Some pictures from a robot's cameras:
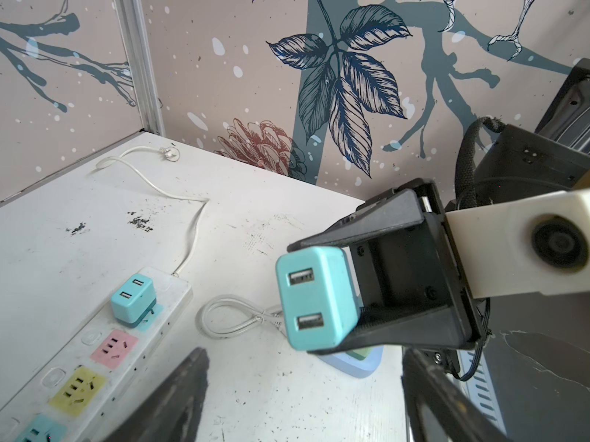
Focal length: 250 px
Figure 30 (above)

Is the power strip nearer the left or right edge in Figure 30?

left

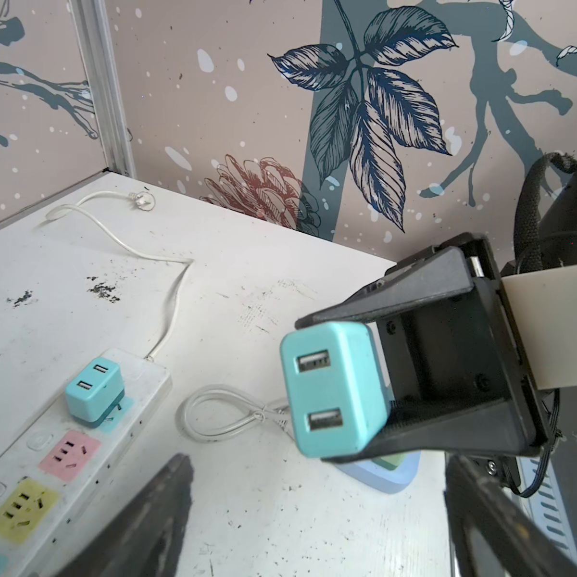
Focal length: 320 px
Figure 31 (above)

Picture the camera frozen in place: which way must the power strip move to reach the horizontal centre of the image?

right

